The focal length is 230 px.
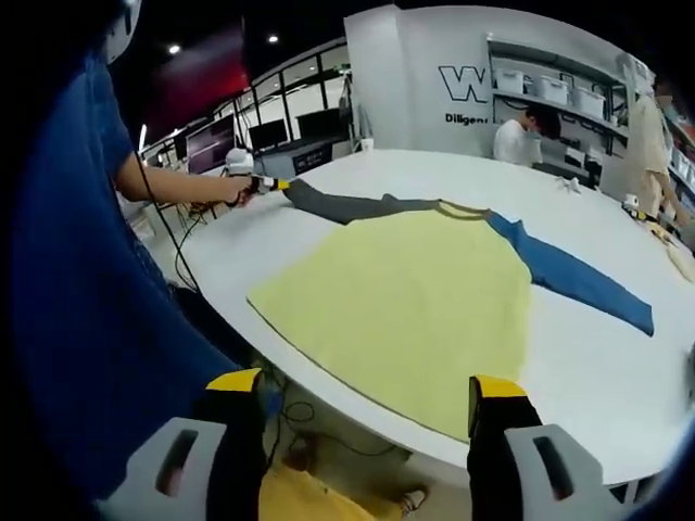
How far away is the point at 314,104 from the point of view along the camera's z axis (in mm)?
3274

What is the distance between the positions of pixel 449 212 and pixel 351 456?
91.1 centimetres

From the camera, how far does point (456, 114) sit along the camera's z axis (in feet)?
6.710

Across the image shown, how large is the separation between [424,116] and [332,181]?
231.8 cm

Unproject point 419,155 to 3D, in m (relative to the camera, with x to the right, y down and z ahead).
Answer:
(0.286, -0.562, 0.986)

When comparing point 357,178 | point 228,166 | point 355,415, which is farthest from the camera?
point 357,178

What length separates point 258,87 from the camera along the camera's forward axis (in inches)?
134.88

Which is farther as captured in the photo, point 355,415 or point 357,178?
point 357,178

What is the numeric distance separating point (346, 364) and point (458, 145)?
2848 mm

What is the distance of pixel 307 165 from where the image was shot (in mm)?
2347

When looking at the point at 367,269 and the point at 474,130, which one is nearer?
the point at 367,269

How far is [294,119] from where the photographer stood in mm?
3678

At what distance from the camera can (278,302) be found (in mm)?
315

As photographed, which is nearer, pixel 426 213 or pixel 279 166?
pixel 426 213

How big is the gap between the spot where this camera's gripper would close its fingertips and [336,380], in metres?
0.113

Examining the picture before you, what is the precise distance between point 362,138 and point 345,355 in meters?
2.806

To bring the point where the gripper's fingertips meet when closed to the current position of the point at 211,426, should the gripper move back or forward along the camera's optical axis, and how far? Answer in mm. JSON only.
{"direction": "back", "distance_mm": 74}

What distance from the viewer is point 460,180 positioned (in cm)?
64.9

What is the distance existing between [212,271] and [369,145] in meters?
1.042

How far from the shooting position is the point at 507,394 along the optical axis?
7.6 centimetres

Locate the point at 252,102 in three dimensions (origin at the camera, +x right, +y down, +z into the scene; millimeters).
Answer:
(-2470, -3878, 3761)

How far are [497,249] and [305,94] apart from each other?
176.10 inches

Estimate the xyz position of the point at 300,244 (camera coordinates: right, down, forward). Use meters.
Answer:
(-0.118, -0.053, 0.439)

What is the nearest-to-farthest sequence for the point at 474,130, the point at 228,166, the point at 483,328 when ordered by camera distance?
the point at 483,328
the point at 228,166
the point at 474,130

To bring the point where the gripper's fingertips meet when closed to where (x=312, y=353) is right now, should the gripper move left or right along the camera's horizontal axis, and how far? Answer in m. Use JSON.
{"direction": "left", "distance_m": 0.066}

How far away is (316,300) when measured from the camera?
0.309 m

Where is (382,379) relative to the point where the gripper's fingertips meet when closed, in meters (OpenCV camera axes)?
(0.011, 0.051, 0.082)
